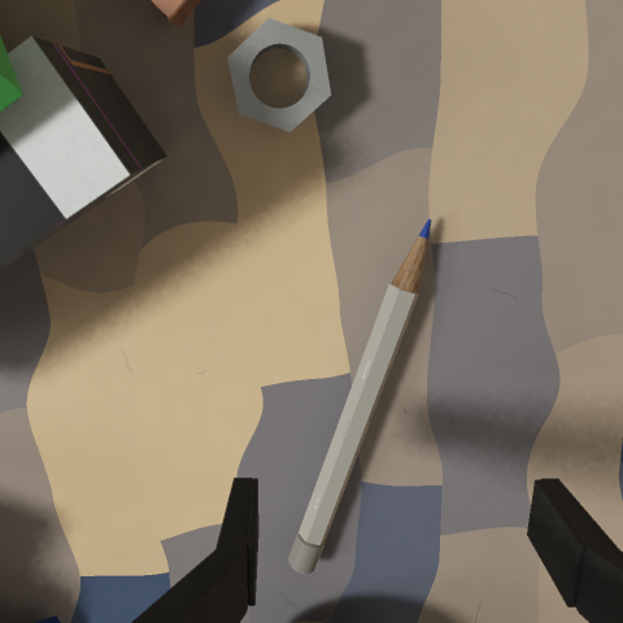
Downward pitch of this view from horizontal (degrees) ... 72
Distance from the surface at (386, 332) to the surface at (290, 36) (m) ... 0.090
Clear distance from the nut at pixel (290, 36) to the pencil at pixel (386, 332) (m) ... 0.047
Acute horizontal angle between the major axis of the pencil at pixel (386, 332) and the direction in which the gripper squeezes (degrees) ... 73
